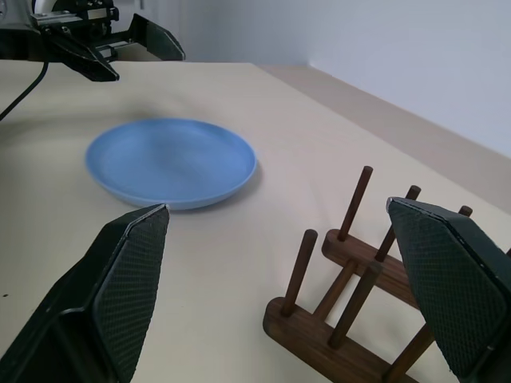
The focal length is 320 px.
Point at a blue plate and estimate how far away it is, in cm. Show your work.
Location: (185, 163)
Edges: (86, 164), (256, 164)
Size in the image = 256 − 86 = 170 px
True size ≈ 18.0 cm
Depth = focal length × true size ÷ size in the image = 320 × 18.0 ÷ 170 = 33.9 cm
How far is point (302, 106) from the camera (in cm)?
62.1
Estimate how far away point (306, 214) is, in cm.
33.3
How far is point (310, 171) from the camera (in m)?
0.410
